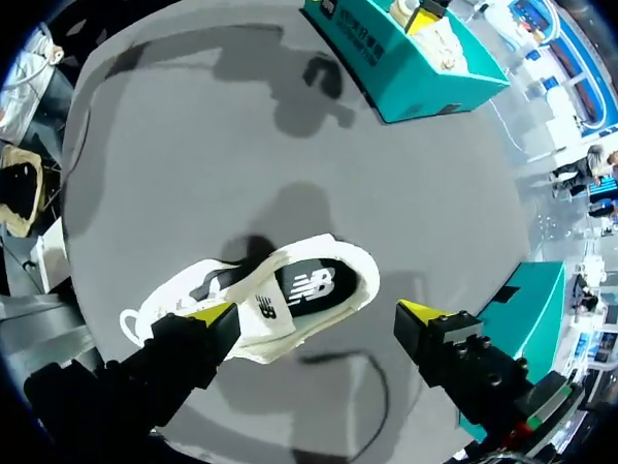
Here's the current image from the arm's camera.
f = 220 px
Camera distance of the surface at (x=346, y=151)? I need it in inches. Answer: 11.6 inches.
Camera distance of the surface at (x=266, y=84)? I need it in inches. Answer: 11.1 inches.
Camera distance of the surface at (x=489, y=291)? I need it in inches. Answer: 12.7 inches.
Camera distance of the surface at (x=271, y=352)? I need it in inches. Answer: 6.5 inches.
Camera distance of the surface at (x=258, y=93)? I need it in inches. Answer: 11.0 inches.
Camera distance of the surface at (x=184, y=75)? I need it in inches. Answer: 10.3 inches.
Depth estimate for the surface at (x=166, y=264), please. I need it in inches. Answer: 9.6 inches.
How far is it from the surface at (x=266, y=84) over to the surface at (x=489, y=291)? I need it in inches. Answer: 22.3 inches.
